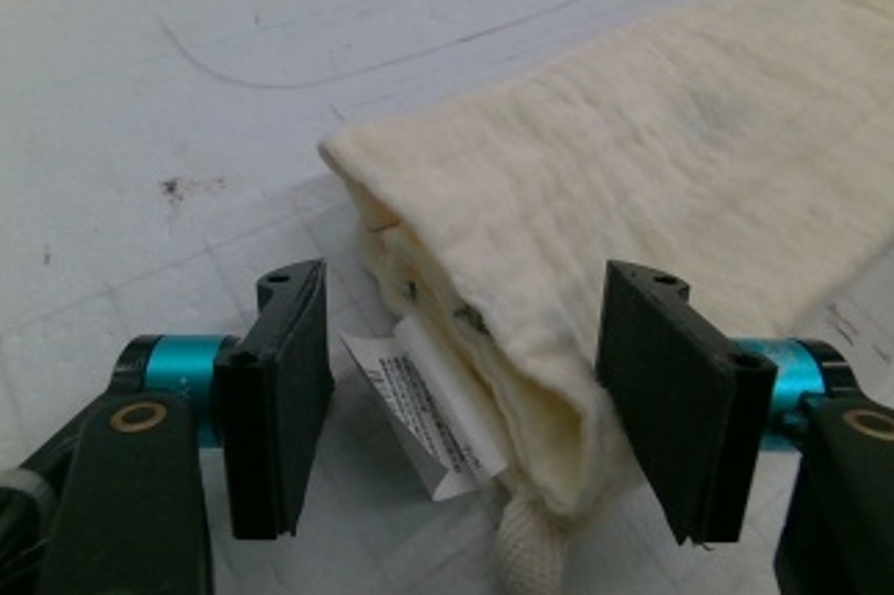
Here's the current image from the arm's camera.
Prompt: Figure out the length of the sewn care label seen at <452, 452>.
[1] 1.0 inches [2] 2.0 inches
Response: 1

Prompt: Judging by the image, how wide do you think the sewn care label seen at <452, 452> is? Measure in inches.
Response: 0.5 inches

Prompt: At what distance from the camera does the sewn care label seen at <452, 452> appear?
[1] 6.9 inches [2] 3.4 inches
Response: 2

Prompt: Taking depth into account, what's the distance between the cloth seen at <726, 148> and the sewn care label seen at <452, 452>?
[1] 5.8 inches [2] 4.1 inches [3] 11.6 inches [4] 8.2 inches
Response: 2

